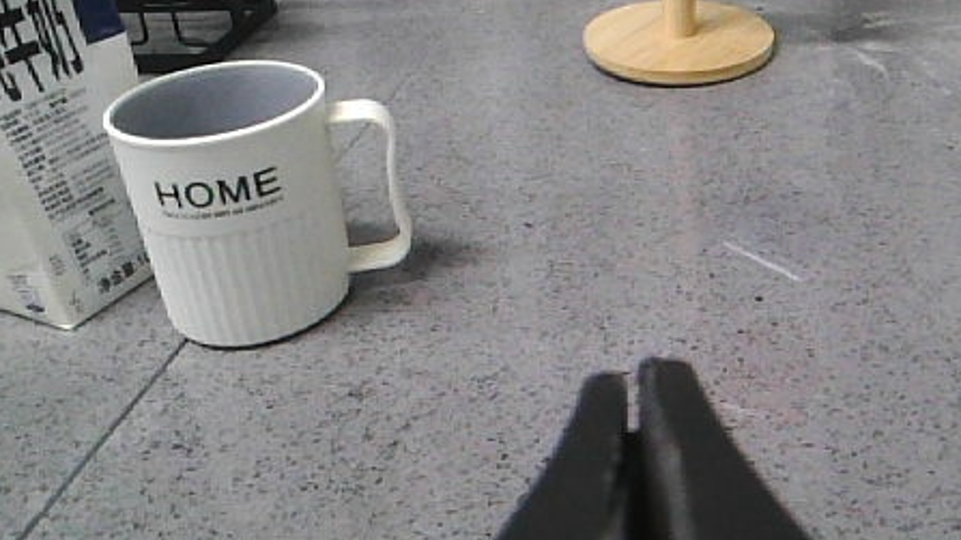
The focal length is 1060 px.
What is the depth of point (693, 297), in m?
0.449
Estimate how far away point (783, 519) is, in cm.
8.2
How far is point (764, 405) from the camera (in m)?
0.387
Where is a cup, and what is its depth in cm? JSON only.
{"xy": [233, 209], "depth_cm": 40.3}
